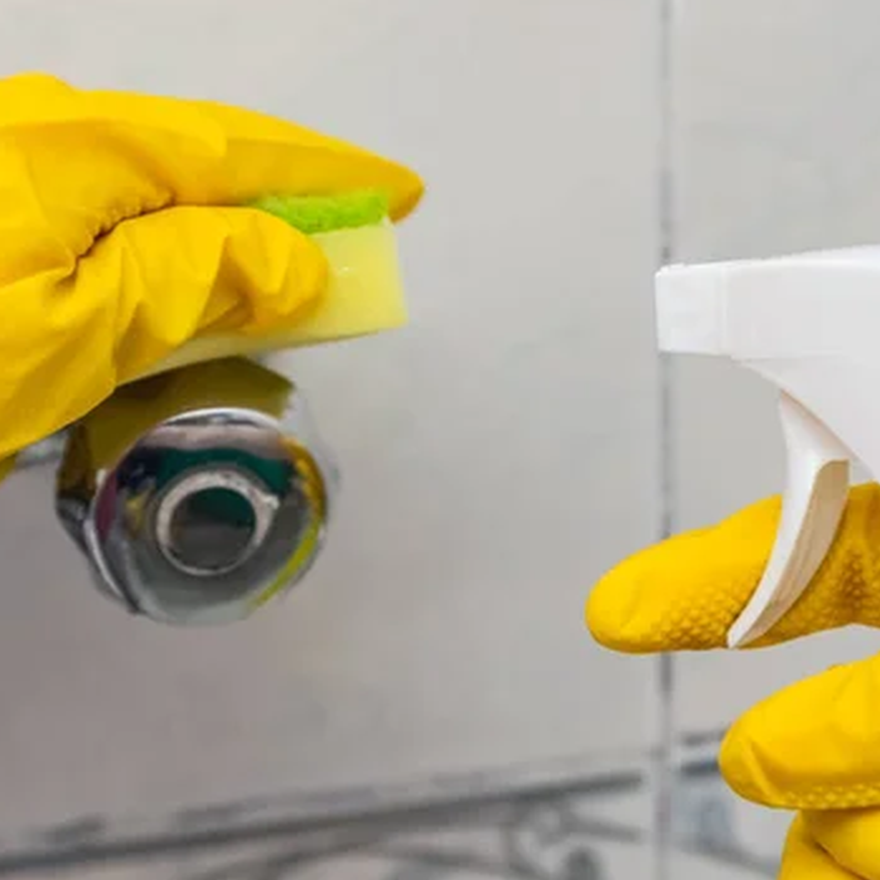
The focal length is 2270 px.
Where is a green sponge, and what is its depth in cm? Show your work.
Location: (349, 278)
Edges: (142, 376), (392, 225)
Size in the image = √((392 - 142)² + (376 - 225)²) = 292 px
Physical size ≈ 5.8 cm
Distance = focal length × physical size / size in the image = 2270 × 5.8 / 292 = 45.1 cm
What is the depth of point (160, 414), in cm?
46.0
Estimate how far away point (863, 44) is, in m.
0.57
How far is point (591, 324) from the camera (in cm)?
57.5
